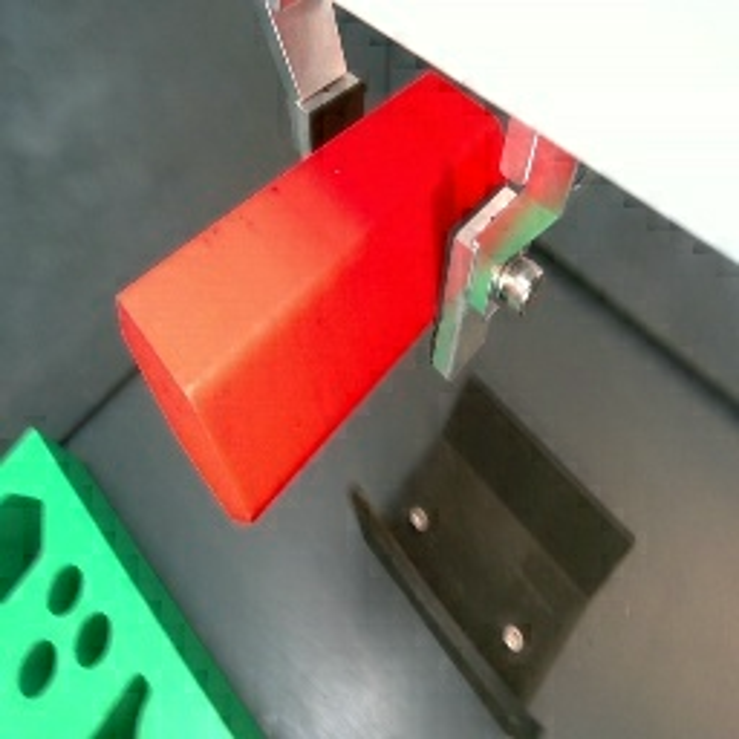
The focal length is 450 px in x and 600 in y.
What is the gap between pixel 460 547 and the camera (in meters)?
0.289

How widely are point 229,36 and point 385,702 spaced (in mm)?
392

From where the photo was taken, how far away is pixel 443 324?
0.426 ft

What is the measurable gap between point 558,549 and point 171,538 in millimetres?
261

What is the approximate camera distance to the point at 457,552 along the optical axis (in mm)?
288

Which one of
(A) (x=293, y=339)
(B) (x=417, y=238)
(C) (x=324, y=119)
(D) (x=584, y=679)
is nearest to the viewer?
(A) (x=293, y=339)

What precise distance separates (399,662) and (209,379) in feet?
0.772

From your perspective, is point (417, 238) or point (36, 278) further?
point (36, 278)

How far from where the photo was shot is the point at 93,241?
349 millimetres

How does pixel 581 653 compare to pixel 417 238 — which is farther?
pixel 581 653

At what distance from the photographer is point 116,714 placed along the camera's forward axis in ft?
0.804

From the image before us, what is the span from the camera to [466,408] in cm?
30.3

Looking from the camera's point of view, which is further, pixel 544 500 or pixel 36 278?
pixel 36 278

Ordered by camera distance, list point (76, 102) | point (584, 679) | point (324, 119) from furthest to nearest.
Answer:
1. point (76, 102)
2. point (584, 679)
3. point (324, 119)

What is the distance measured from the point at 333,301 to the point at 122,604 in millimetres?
231

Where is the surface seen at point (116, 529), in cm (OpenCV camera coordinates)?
(-16.8, 8.1, 30.9)

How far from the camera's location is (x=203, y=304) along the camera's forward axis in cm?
9.7

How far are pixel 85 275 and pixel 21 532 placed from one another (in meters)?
0.147

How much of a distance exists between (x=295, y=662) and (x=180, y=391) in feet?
0.770

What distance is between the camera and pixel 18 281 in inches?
13.05

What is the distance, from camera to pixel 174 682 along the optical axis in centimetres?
24.0

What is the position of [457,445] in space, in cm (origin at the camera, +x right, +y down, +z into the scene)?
(6.7, 3.8, 31.2)

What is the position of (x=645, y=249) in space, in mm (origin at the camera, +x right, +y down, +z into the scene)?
(205, -66, 322)
